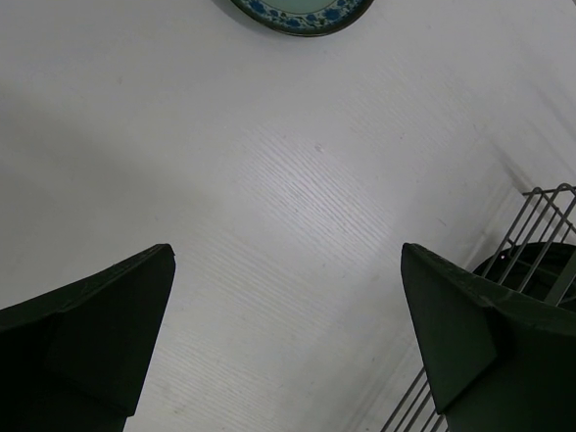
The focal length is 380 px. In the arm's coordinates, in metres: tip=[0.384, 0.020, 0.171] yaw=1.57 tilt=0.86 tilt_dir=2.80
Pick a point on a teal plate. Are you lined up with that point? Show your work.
Teal plate: at (307, 3)
Spot straight below the gripper: (218, 213)
Offset right in the picture ~ 0.070 m
Offset up in the picture ~ 0.160 m
Picture right, in the arm's axes = (cos(yaw), sin(yaw)) = (cos(1.57), sin(1.57)) = (0.001, 1.000)
Picture up, in the arm's axes = (-sin(yaw), cos(yaw)) = (-1.000, 0.001)
Move = offset right * picture right + offset up * picture up = 0.070 * (0.001, 1.000) + 0.160 * (-1.000, 0.001) = (-0.160, 0.070) m
Goal = tip + move = (0.384, 0.020) + (-0.160, 0.070) = (0.224, 0.090) m
Distance to move = sqrt((-0.160)**2 + 0.070**2) = 0.175 m
Lined up (within 0.02 m)? 0.175 >= 0.02, so no
